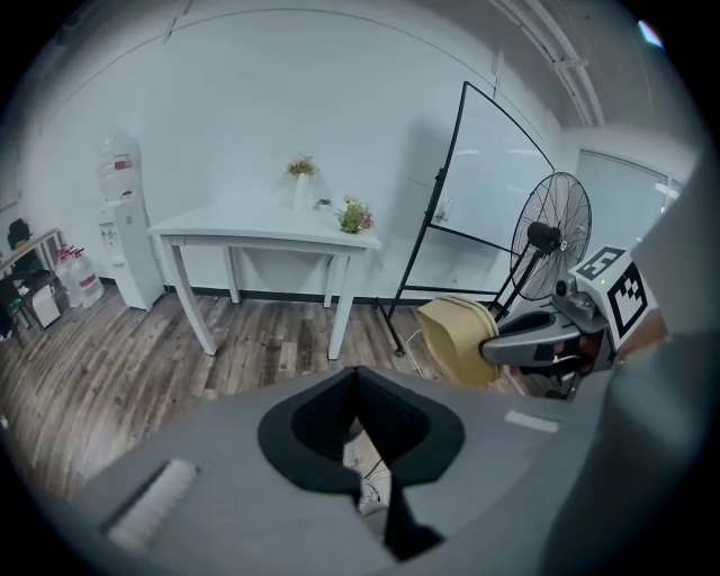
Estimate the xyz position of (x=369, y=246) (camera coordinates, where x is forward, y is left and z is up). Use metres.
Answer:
(0.603, -0.048, 0.134)

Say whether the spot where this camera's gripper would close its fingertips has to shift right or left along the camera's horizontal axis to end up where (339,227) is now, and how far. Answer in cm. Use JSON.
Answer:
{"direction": "left", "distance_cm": 8.0}

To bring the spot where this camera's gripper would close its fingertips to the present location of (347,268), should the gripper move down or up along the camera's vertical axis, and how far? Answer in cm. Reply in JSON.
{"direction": "up", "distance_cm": 11.6}

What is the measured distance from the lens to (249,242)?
51.8cm

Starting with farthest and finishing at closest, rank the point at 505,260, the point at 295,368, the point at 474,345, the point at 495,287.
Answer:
the point at 495,287
the point at 505,260
the point at 295,368
the point at 474,345

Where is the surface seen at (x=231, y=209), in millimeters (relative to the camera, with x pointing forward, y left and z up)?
(682, 613, 364)

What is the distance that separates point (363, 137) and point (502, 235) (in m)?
1.237

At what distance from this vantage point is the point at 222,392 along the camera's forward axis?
646mm

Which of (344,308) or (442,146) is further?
(442,146)

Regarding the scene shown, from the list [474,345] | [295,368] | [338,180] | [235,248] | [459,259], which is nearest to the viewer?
[474,345]

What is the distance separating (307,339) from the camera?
108.7 cm

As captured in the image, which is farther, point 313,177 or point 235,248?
point 235,248

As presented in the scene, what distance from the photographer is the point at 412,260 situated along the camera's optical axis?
3.393 ft

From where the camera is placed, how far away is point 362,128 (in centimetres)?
81.2

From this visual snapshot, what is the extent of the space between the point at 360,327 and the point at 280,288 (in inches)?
27.71

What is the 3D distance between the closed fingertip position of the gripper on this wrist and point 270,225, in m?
0.599

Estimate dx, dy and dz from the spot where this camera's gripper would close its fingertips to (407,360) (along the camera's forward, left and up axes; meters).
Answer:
(0.975, -0.347, -0.478)

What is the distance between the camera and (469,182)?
0.815 m

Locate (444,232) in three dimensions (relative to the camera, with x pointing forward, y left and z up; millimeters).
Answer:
(1290, -739, 432)

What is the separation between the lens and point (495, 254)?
1550 millimetres

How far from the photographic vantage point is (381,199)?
107.8 cm

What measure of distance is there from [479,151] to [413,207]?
1.894 feet

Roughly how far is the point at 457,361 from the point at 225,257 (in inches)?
52.04

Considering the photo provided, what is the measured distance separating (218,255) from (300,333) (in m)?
0.833

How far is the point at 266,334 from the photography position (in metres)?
1.032

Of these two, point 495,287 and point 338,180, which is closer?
point 338,180

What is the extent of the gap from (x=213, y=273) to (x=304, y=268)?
0.739 meters
